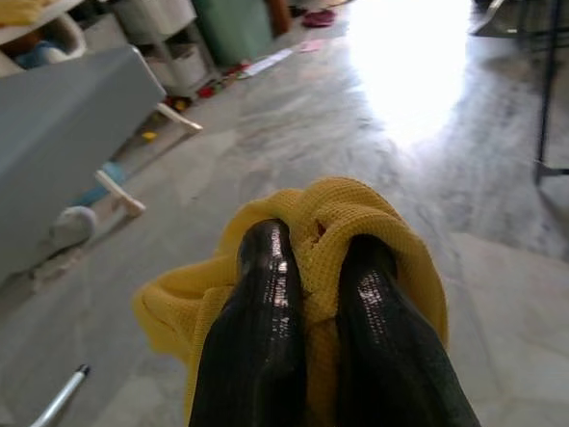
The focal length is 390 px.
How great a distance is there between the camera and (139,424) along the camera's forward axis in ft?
2.794

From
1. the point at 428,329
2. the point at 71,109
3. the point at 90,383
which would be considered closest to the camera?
the point at 428,329

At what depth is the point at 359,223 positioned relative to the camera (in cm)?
7.3

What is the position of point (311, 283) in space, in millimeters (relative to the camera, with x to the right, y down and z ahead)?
(5, 12, 68)

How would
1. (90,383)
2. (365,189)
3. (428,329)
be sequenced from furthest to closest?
1. (90,383)
2. (365,189)
3. (428,329)

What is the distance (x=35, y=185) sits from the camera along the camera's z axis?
248 mm

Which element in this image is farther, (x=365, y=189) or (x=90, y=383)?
(x=90, y=383)

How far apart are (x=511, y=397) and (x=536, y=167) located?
564 millimetres

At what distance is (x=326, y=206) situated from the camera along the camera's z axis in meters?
0.079

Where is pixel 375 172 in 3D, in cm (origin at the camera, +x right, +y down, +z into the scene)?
(28.1, -12.8, 122.2)

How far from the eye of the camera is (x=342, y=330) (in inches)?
2.52

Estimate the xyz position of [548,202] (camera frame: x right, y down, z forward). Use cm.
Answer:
(64.5, -2.6, 96.4)

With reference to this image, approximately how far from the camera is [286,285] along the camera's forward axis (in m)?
0.064

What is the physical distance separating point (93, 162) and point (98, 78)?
0.071 meters

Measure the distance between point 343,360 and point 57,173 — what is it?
262mm

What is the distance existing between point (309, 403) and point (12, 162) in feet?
0.850

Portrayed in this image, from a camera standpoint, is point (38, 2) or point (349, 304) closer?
point (349, 304)

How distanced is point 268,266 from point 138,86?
12.18 inches

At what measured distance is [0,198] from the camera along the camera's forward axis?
23.0 centimetres

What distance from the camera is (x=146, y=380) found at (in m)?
0.922

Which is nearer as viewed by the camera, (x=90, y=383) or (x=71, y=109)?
(x=71, y=109)

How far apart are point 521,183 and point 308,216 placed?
113.1cm

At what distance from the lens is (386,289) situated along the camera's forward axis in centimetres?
6.4
